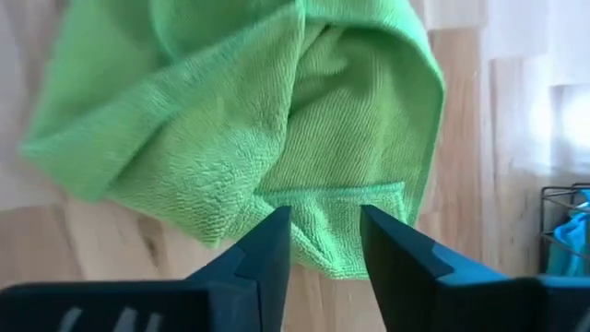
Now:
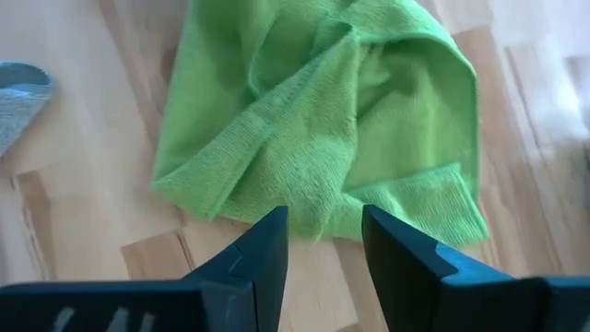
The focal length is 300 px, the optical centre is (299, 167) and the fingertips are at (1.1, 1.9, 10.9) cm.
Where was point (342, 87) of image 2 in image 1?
[276, 70]
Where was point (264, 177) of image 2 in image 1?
[157, 164]
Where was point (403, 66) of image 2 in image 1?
[362, 59]
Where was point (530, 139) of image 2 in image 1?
[489, 168]
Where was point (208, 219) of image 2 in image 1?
[90, 201]
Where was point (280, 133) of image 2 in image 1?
[188, 114]
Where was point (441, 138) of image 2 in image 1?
[389, 152]
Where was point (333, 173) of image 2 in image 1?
[247, 173]
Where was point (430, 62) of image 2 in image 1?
[395, 60]
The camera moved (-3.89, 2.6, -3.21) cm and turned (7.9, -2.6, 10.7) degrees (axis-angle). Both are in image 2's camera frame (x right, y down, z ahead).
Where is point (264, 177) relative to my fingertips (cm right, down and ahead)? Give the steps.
Same point in image 1: (157, 164)
Lens distortion: small
Corrected for the turn = (157, 164) rotated by (-7.9, 2.6, -10.7) degrees = (177, 230)
Shift in x = 177 - 264 = -87 px
Pixels from centre = 177 - 299 = -122 px
Depth = (focal length * move right - pixels from centre * move ahead) / shift = (300 * (-3.89) - (-122) * (-3.21)) / (-87) = (-1167 - 391.62) / (-87) = -1558.62 / (-87) = 17.9 cm
Right of the camera = (x - centre x) * depth / focal length = (264 - 299) * 17.9 / 300 = -2.1 cm
Down from the camera = (y - centre y) * depth / focal length = (177 - 167) * 17.9 / 300 = 0.6 cm
From the fingertips = (right, down, depth) - fingertips = (-2.1, 0.6, 17.9) - (1.1, 1.9, 10.9) = (-3.2, -1.3, 7.0) cm
Between the fingers? no
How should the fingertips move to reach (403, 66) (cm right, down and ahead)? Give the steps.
Same point in image 1: (362, 59)
Lens distortion: small
Corrected for the turn = (362, 59) rotated by (-7.9, 2.6, -10.7) degrees = (357, 92)
Shift in x = 357 - 403 = -46 px
Pixels from centre = 357 - 299 = 58 px
Depth = (focal length * move right - pixels from centre * move ahead) / shift = (300 * (-3.89) - 58 * (-3.21)) / (-46) = (-1167 - (-186.18)) / (-46) = -980.82 / (-46) = 21.3 cm
Right of the camera = (x - centre x) * depth / focal length = (403 - 299) * 21.3 / 300 = 7.4 cm
Down from the camera = (y - centre y) * depth / focal length = (66 - 167) * 21.3 / 300 = -7.2 cm
From the fingertips = (right, down, depth) - fingertips = (7.4, -7.2, 21.3) - (1.1, 1.9, 10.9) = (6.3, -9.1, 10.4) cm
Between the fingers? no
